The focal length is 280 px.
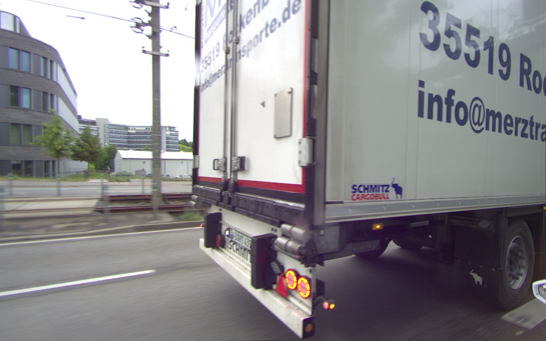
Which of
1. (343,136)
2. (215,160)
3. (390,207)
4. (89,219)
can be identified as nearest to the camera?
(215,160)

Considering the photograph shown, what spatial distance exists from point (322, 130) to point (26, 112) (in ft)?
127

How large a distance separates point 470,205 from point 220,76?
241 centimetres

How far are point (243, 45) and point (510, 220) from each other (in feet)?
9.50

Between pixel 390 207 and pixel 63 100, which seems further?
pixel 63 100

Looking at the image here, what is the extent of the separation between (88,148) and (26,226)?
32.5 metres

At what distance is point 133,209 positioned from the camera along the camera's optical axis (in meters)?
9.15

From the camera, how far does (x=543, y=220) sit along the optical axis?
3838 millimetres

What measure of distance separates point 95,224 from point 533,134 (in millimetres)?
8450

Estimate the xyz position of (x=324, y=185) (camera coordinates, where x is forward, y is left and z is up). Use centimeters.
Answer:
(160, -28, -7)

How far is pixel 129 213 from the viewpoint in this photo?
26.6ft

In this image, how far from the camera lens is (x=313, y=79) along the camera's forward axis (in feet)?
5.01

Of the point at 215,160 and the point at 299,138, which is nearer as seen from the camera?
the point at 215,160

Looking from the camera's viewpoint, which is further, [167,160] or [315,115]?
[315,115]

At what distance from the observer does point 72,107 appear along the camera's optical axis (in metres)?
47.6

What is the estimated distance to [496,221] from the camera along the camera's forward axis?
3161mm

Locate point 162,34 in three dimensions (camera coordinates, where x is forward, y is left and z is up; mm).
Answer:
(1009, 406, 479)

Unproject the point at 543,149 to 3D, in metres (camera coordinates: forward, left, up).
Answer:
(3.32, -3.19, 0.26)

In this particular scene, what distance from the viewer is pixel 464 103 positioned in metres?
2.40

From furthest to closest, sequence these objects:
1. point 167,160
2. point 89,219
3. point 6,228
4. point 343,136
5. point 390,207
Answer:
1. point 89,219
2. point 6,228
3. point 390,207
4. point 343,136
5. point 167,160

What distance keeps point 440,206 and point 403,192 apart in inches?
16.7

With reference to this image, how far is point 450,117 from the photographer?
7.55 ft

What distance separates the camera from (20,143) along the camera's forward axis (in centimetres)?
2904
